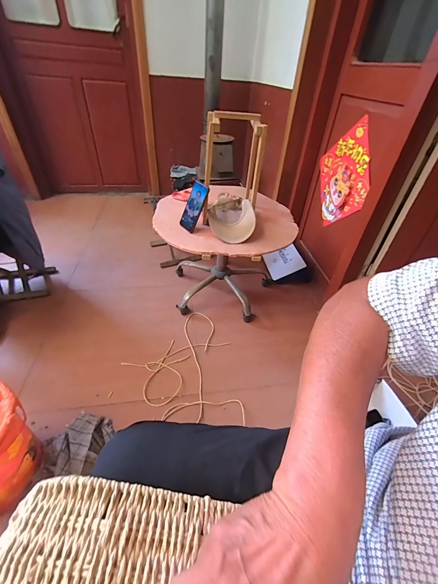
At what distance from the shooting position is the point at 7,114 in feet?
5.17

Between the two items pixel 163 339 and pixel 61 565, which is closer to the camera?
pixel 61 565

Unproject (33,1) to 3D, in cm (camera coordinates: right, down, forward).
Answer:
(-94.7, -148.1, 133.5)

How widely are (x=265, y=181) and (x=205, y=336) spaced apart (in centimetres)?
126.0

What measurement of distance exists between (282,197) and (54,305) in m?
1.22

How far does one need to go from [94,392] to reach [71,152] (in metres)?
1.77

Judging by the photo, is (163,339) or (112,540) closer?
(112,540)

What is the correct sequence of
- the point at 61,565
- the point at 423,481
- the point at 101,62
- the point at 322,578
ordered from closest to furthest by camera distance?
the point at 322,578
the point at 61,565
the point at 423,481
the point at 101,62

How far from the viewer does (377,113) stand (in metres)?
0.88

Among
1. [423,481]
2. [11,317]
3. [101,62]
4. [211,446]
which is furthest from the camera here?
[101,62]

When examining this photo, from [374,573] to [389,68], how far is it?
3.972ft

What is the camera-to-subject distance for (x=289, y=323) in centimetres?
117.5

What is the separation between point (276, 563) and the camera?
0.17 metres

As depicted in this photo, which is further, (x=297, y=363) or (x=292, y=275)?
(x=292, y=275)

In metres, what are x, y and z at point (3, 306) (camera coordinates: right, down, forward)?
(-0.918, 0.062, 1.117)

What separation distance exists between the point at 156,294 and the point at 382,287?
1.07 m

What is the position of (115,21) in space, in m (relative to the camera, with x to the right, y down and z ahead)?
(-0.570, -1.487, 1.443)

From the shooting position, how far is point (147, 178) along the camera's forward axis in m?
2.00

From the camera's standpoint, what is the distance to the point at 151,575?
8.77 inches

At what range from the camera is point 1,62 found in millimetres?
1433

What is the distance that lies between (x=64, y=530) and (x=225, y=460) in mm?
179

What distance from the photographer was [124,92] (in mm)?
1630

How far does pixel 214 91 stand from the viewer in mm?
1442
